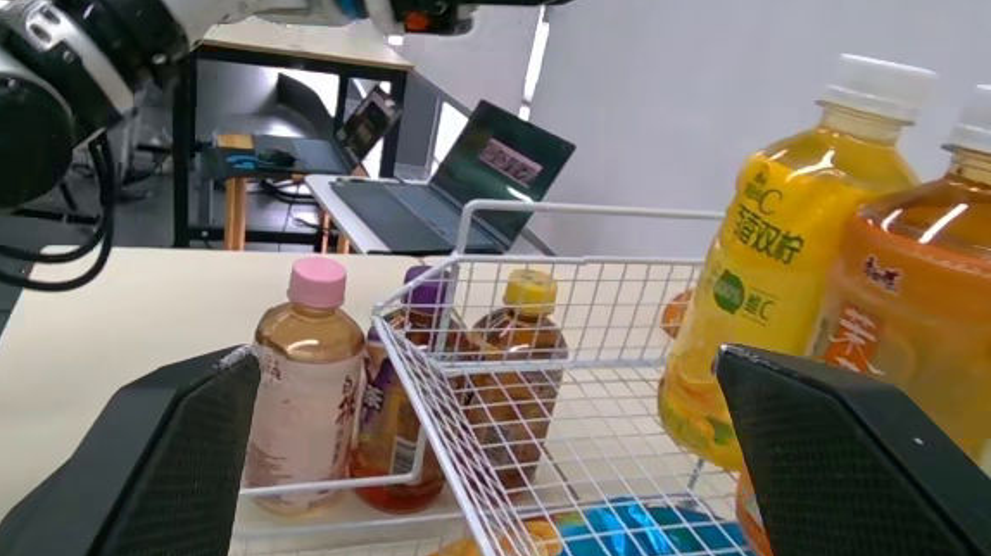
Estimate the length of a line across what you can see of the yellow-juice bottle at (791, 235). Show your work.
Actual span ~ 16.8 cm
Edge pixels: (671, 433), (895, 65)
Span in the image = sqrt((895 - 671)**2 + (433 - 65)**2) = 431 px
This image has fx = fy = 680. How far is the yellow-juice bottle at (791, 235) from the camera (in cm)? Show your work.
Depth = focal length * actual span / span in the image = 680 * 16.8 / 431 = 26.5 cm
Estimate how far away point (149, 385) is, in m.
0.077
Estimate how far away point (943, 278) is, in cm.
18.1
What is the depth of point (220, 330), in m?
0.591
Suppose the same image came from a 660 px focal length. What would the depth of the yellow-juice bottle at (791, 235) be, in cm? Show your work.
Depth = focal length * actual span / span in the image = 660 * 16.8 / 431 = 25.7 cm
